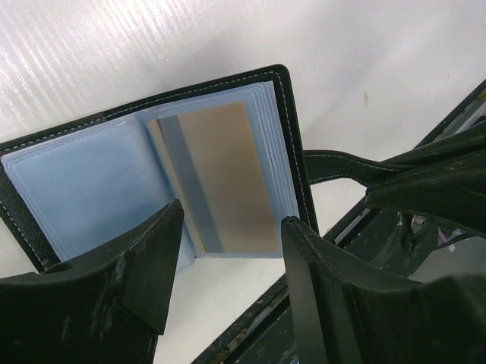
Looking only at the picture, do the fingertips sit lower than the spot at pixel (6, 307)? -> no
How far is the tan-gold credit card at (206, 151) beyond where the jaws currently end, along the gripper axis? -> 3 cm
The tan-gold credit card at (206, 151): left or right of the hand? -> left
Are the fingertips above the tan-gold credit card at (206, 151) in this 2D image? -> no
